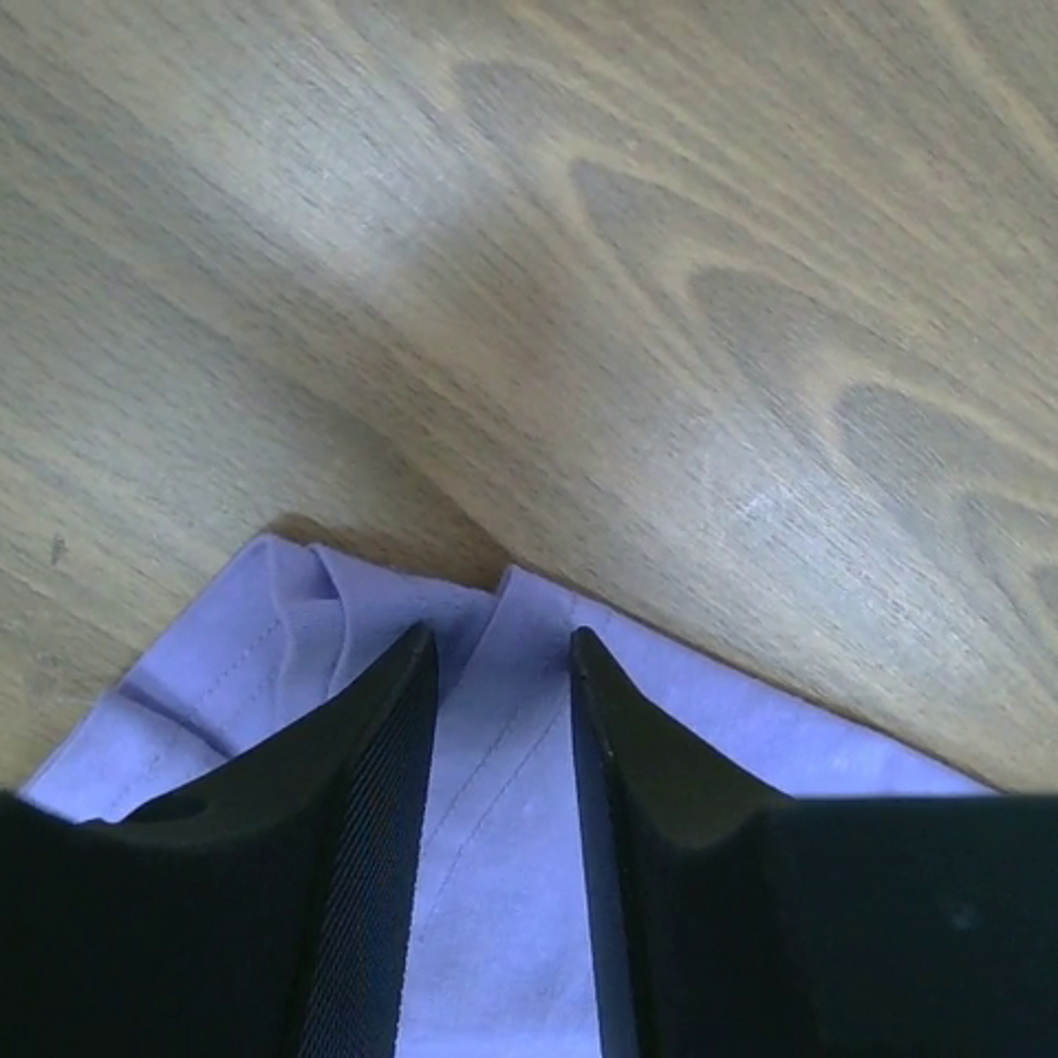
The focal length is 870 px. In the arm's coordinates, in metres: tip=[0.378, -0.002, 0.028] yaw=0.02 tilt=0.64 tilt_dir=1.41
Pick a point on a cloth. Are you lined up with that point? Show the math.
Cloth: at (296, 618)
Spot straight below the gripper: (492, 627)
Error right in the image: about -0.035 m
Error up in the image: about 0.005 m
Image right, in the arm's axes = (cos(yaw), sin(yaw)) = (cos(0.02), sin(0.02)) = (1.000, 0.020)
Image up, in the arm's axes = (-sin(yaw), cos(yaw)) = (-0.020, 1.000)
Move = error right * image right + error up * image up = -0.035 * (1.000, 0.020) + 0.005 * (-0.020, 1.000) = (-0.035, 0.004) m
New position = tip + move = (0.378, -0.002) + (-0.035, 0.004) = (0.343, 0.002) m
Length of the move = sqrt((-0.035)^2 + 0.004^2) = 0.035 m
Lined up (within 0.02 m)? 0.035 >= 0.02, so no
